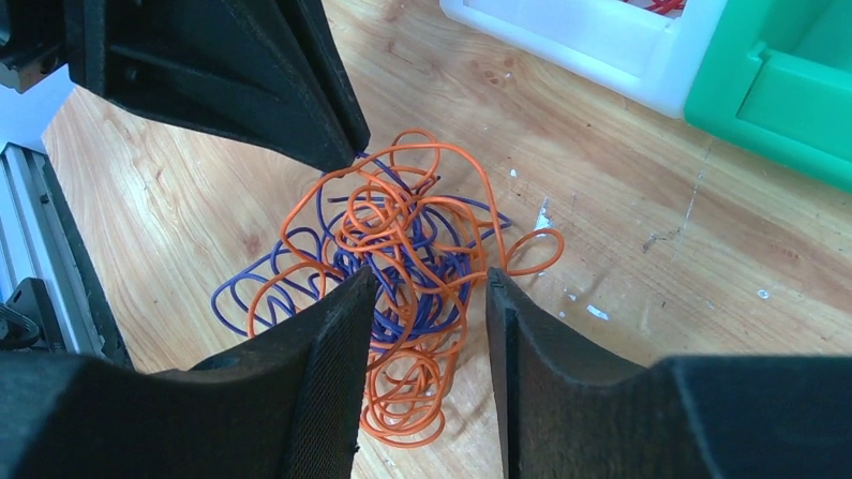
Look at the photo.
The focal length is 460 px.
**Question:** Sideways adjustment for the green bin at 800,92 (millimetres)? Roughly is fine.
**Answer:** 101 mm to the right

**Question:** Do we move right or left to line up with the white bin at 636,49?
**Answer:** Right

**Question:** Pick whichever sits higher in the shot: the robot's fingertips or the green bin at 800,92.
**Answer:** The green bin at 800,92

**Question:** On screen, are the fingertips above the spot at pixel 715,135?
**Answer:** No

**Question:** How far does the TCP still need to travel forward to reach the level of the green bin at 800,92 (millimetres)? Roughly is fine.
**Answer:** 26 mm

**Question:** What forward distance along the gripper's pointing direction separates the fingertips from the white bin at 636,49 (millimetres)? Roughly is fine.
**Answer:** 61 mm

